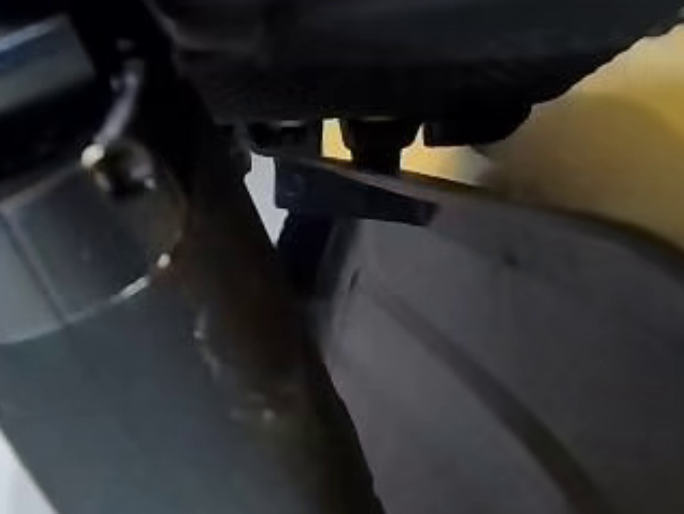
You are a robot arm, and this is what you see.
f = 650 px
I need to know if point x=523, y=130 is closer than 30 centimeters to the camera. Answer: Yes
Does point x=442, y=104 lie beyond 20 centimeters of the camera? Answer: No
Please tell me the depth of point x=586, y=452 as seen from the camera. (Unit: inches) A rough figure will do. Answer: About 4 inches
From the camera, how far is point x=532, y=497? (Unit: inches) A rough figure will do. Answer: About 4 inches
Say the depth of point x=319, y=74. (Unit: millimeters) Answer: About 71 millimeters
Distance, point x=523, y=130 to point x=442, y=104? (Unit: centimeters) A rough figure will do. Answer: About 12 centimeters
